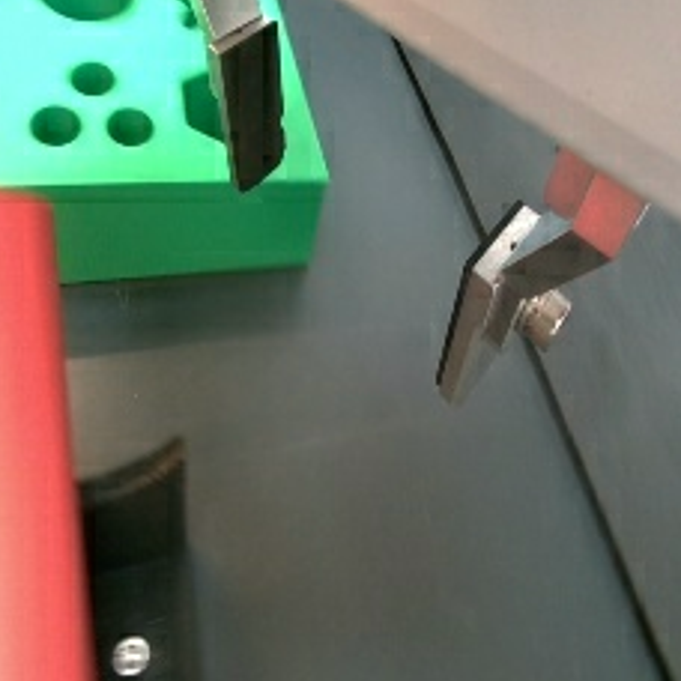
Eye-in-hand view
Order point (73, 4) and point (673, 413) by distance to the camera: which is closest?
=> Point (673, 413).
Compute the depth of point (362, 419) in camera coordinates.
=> 24.0 centimeters.
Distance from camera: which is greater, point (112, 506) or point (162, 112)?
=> Point (162, 112).
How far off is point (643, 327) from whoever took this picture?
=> 25.6 centimeters.
